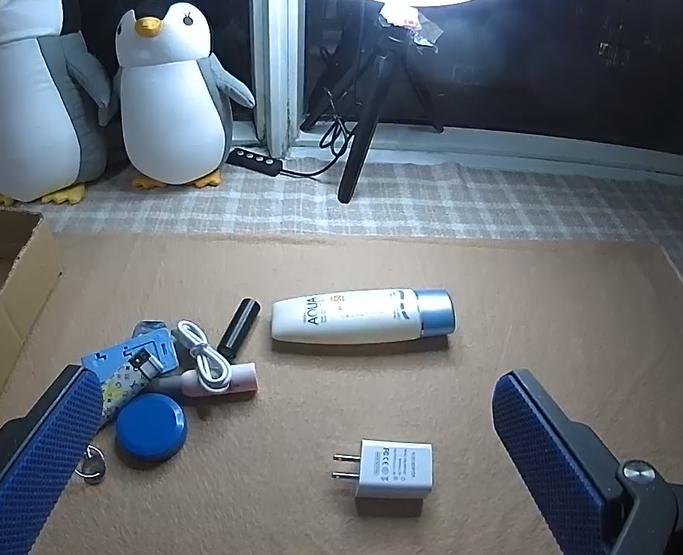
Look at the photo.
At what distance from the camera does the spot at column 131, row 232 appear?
444 mm

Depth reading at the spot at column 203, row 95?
436 mm

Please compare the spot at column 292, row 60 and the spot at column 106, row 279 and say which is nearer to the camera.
The spot at column 106, row 279

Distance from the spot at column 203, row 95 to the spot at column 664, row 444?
548 mm

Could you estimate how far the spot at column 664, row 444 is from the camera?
302 mm

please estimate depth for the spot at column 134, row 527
246 mm

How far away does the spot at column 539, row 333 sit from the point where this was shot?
386 mm

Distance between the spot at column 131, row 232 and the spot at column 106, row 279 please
72 mm

